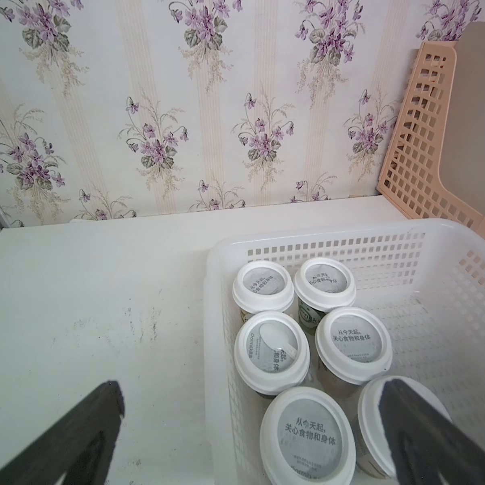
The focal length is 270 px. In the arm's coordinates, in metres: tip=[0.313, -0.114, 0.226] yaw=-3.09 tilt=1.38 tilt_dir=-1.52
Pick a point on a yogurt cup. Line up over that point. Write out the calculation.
Yogurt cup: at (307, 440)
Where the gripper would land: below the image
Gap right in the image ~ 0.045 m
Gap up in the image ~ 0.031 m
Image right, in the arm's axes = (cos(yaw), sin(yaw)) = (cos(-3.09), sin(-3.09)) = (-0.999, -0.052)
Image up, in the arm's axes = (-sin(yaw), cos(yaw)) = (0.052, -0.999)
Move = gap right * image right + gap up * image up = 0.045 * (-0.999, -0.052) + 0.031 * (0.052, -0.999) = (-0.043, -0.033) m
Goal = tip + move = (0.313, -0.114) + (-0.043, -0.033) = (0.270, -0.147) m
Distance to move = sqrt((-0.043)**2 + (-0.033)**2) = 0.054 m
Lined up before moving (within 0.02 m)? 0.054 >= 0.02, so no
